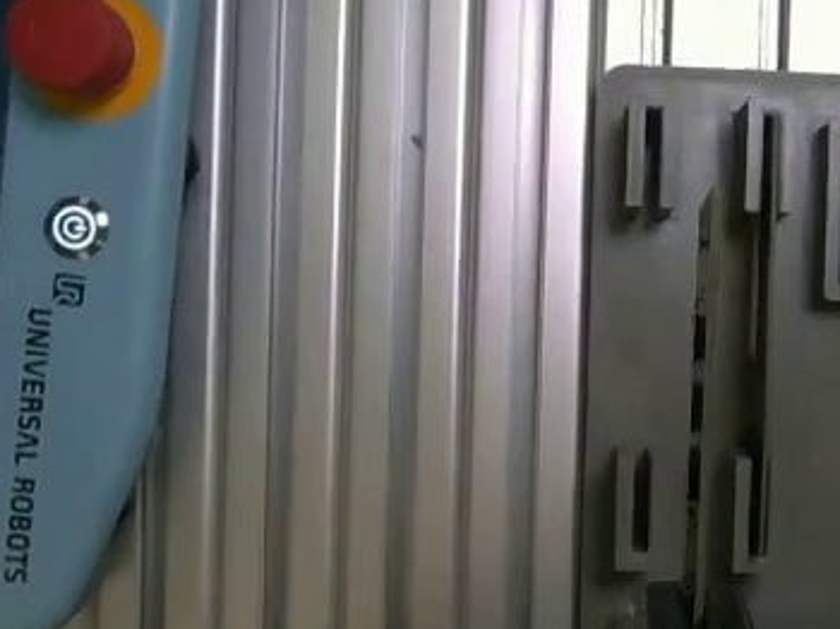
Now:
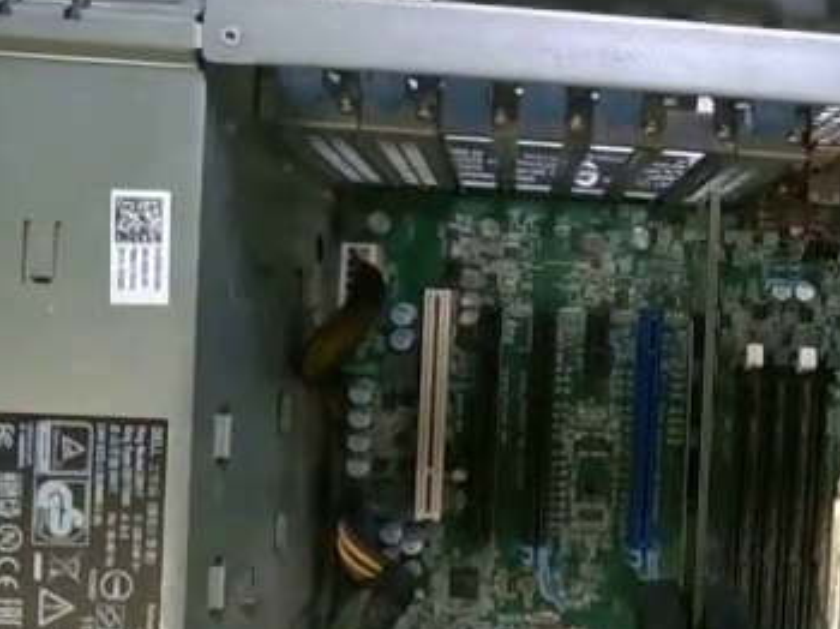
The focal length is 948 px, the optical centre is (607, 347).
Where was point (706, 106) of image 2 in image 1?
out of view
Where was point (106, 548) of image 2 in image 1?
out of view
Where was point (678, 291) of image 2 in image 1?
out of view
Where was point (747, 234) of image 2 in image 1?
out of view
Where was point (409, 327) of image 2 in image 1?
out of view
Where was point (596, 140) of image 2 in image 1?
out of view
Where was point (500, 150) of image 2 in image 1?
out of view
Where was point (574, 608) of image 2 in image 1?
out of view
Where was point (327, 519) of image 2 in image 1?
out of view
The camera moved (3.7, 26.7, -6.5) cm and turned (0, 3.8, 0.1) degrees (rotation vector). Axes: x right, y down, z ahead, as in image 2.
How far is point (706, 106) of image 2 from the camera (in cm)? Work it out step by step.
Match in image 1: out of view, so can't triangulate
Estimated depth ≈ 24.6 cm
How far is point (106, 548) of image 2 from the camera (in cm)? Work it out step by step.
Match in image 1: out of view, so can't triangulate
Estimated depth ≈ 21.1 cm
